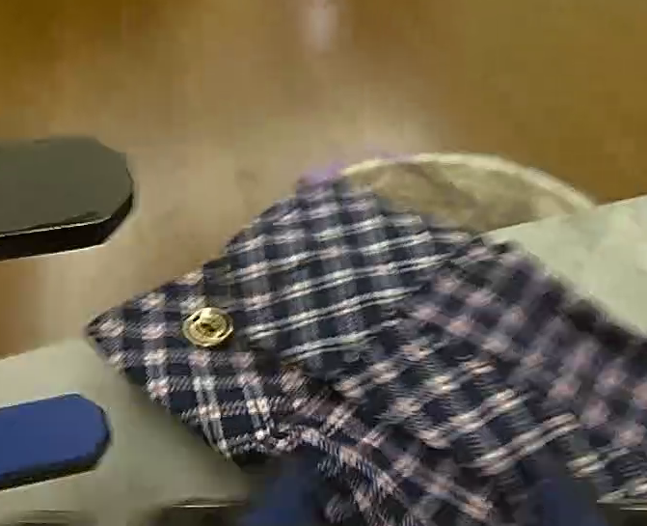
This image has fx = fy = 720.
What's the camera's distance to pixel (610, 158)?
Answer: 110.1 centimeters
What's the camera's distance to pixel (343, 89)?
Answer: 129.3 centimeters
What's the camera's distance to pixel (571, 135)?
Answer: 114.7 centimeters
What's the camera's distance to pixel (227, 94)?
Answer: 131.5 centimeters
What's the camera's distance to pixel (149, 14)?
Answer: 157.8 centimeters
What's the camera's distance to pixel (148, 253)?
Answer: 105.7 centimeters
